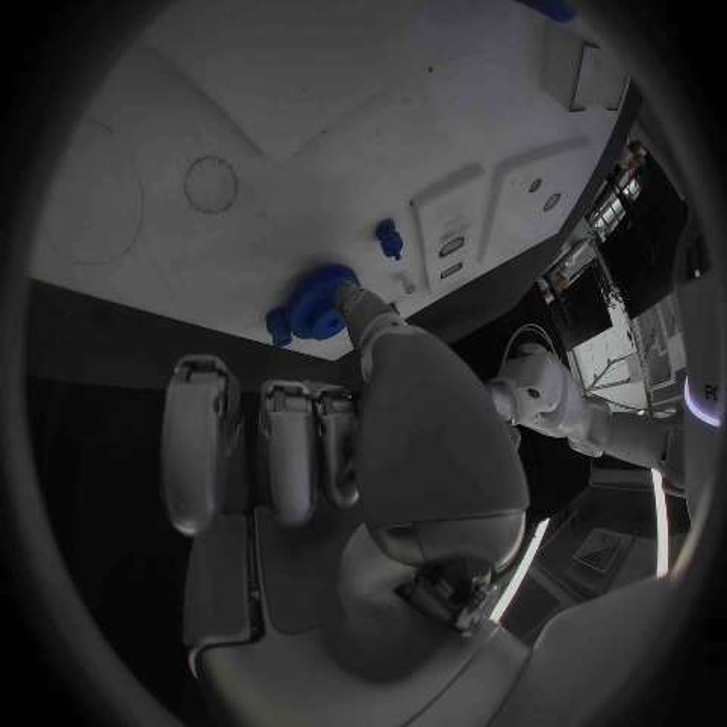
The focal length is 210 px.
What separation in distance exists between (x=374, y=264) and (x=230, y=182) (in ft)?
0.367

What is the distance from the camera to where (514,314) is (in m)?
1.160

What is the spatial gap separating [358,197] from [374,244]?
0.128 ft

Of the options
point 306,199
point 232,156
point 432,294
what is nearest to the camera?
point 232,156

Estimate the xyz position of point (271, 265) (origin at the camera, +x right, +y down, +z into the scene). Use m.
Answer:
(-0.054, -0.048, 0.114)

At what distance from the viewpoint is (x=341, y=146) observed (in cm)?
6.9

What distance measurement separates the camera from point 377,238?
0.421 feet

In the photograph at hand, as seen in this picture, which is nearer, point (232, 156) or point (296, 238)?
point (232, 156)

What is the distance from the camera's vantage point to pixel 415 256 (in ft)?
0.524

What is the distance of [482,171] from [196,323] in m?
0.213

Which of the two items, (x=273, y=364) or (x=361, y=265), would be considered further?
(x=273, y=364)

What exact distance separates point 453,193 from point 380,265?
72 millimetres

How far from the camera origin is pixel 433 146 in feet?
0.258

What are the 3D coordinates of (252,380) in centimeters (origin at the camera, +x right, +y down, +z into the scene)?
(-15.0, 2.1, 26.4)

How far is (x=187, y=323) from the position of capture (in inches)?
4.61

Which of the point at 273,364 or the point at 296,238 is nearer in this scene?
the point at 296,238

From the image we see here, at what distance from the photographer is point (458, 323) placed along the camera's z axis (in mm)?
420

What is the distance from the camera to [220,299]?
11.5 cm

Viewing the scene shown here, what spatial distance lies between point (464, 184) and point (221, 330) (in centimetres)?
19.4

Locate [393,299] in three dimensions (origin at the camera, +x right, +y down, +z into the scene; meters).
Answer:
(0.037, -0.054, 0.213)

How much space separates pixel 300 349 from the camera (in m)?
0.233

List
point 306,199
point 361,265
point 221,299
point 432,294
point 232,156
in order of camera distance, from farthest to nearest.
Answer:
point 432,294
point 361,265
point 221,299
point 306,199
point 232,156
